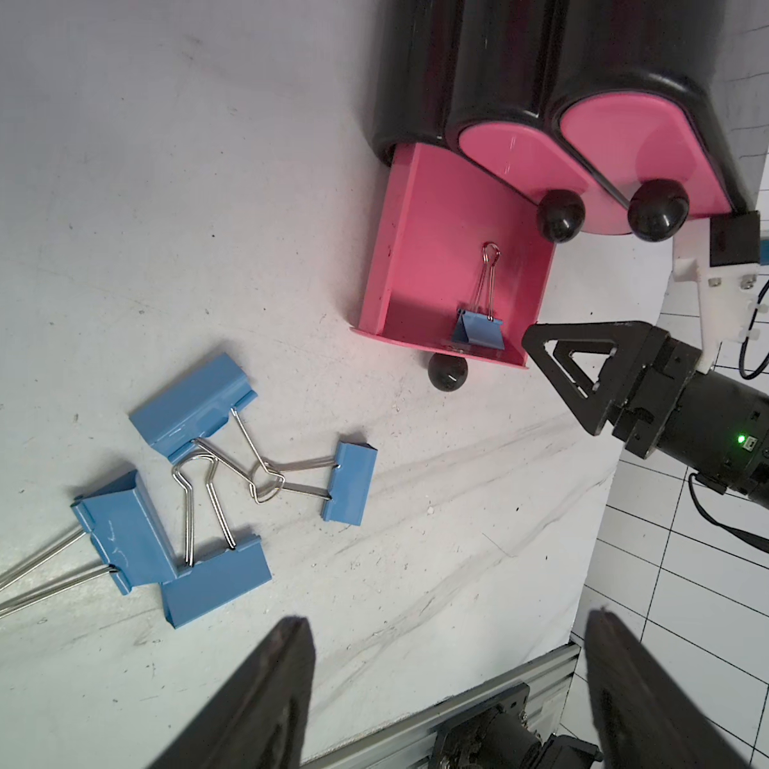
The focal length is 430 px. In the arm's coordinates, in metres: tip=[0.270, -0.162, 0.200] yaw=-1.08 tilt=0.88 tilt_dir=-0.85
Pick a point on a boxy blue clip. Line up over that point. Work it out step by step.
Boxy blue clip: at (186, 412)
Spot straight below the gripper: (153, 430)
Gap right in the picture ≈ 0.014 m
Gap up in the picture ≈ 0.006 m
Picture right, in the arm's axes = (cos(yaw), sin(yaw)) = (cos(-1.08), sin(-1.08)) = (0.471, -0.882)
Picture up, in the arm's axes = (-sin(yaw), cos(yaw)) = (0.882, 0.471)
Move = gap right × picture right + gap up × picture up = 0.014 × (0.471, -0.882) + 0.006 × (0.882, 0.471) = (0.012, -0.010) m
Goal = tip + move = (0.270, -0.162) + (0.012, -0.010) = (0.282, -0.172) m
Length of the move = √(0.012² + (-0.010)²) = 0.016 m
Lined up to begin with (within 0.02 m)? 0.016 < 0.02, so yes
